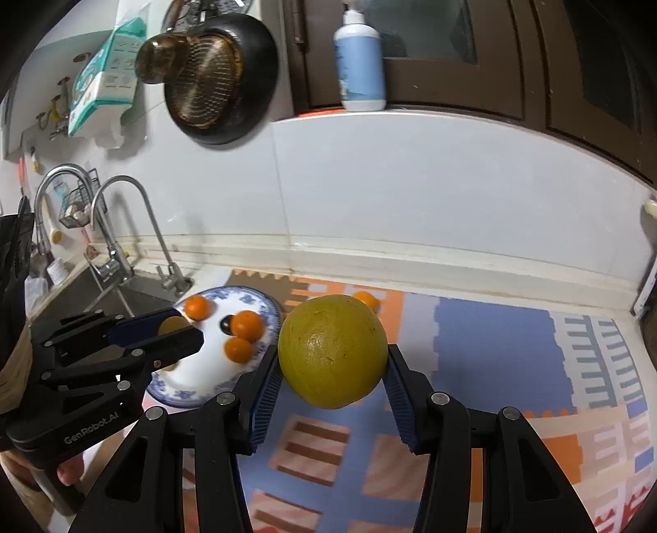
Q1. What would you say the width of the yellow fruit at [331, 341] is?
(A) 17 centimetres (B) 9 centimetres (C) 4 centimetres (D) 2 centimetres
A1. (C) 4 centimetres

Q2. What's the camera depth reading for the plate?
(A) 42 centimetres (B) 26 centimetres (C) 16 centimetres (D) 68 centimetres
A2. (B) 26 centimetres

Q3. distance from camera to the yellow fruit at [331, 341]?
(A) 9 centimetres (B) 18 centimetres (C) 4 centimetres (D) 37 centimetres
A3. (A) 9 centimetres

